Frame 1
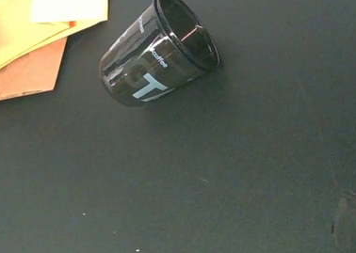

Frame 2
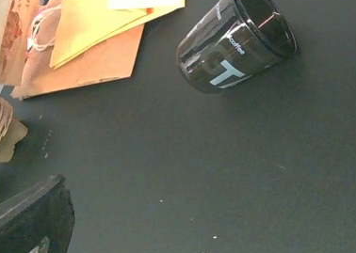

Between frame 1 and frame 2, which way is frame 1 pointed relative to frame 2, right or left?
right

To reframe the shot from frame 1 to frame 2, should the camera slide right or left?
left

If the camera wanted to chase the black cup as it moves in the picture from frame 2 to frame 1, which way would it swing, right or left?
left

